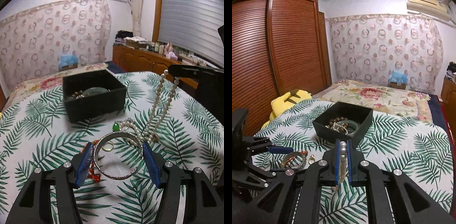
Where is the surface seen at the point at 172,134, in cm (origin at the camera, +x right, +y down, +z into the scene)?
(12.9, 4.7, 19.6)

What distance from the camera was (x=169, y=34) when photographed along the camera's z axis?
4.157 feet

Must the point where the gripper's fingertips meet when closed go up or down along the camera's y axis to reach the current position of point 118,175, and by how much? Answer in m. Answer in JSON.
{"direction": "down", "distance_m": 0.052}

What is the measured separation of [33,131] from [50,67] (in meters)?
1.989

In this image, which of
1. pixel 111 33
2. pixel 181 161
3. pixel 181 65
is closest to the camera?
pixel 181 65

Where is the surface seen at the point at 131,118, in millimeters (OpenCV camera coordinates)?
(43, 13, 229)

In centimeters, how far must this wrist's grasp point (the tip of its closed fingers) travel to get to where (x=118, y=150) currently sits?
4.8

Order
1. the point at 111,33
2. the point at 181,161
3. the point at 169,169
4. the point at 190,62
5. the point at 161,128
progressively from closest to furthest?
the point at 169,169 → the point at 181,161 → the point at 161,128 → the point at 190,62 → the point at 111,33

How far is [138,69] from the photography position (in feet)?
5.422

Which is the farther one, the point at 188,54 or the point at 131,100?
the point at 188,54

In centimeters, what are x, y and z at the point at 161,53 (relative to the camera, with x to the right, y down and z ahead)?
(79.2, -97.3, 141.9)

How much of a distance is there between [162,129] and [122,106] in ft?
0.338

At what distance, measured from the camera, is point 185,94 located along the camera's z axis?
13.20 inches

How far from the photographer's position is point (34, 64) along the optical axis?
142.5 centimetres

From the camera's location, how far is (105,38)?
179.8cm

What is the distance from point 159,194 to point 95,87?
1.008 ft

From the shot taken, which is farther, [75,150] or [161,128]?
[161,128]

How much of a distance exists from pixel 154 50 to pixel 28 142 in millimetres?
2011

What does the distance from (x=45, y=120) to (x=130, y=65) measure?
186.6 cm

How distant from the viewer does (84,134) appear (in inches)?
7.58

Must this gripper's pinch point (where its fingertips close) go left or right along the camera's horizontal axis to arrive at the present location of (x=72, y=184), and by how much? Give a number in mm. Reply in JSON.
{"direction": "left", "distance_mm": 36}

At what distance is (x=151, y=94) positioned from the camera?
31.0cm

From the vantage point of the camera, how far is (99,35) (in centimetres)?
171.1

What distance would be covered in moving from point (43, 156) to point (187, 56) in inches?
74.64

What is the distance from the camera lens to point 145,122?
0.720ft

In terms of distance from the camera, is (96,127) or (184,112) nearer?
(96,127)

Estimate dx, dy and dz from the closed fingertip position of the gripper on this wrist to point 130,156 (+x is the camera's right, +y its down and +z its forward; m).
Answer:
(0.023, 0.031, 0.033)
